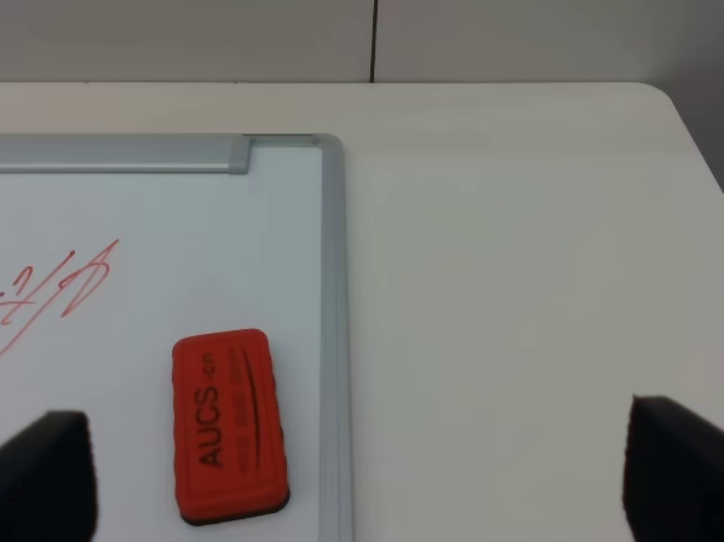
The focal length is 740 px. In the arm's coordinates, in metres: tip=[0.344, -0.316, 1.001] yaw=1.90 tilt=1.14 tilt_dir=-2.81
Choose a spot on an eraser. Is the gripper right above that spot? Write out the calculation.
Eraser: pixel (229, 426)
Going straight down, the gripper lands: below the picture
Offset right in the picture ~ -0.052 m
Offset up in the picture ~ 0.133 m
Picture right, in the arm's axes = (cos(yaw), sin(yaw)) = (cos(1.90), sin(1.90)) = (-0.323, 0.946)
Picture up, in the arm's axes = (-sin(yaw), cos(yaw)) = (-0.946, -0.323)
Move = offset right * picture right + offset up * picture up = -0.052 * (-0.323, 0.946) + 0.133 * (-0.946, -0.323) = (-0.109, -0.092) m
Target = tip + move = (0.344, -0.316) + (-0.109, -0.092) = (0.235, -0.408) m
Distance to move = sqrt((-0.109)**2 + (-0.092)**2) = 0.143 m
Lined up (within 0.02 m)? 0.143 >= 0.02, so no
